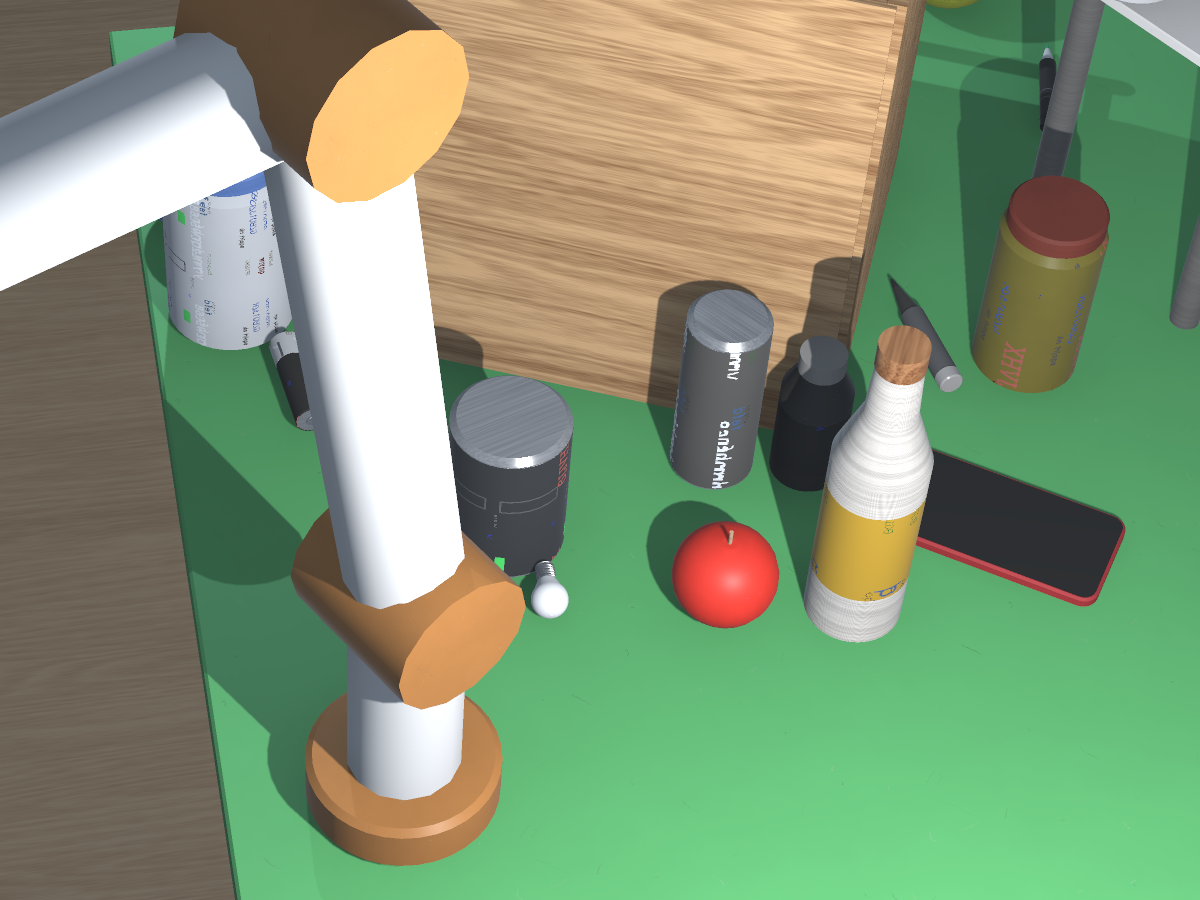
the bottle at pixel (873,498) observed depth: 170 centimeters
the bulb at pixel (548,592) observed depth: 178 centimeters
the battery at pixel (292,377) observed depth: 189 centimeters
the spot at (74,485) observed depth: 304 centimeters
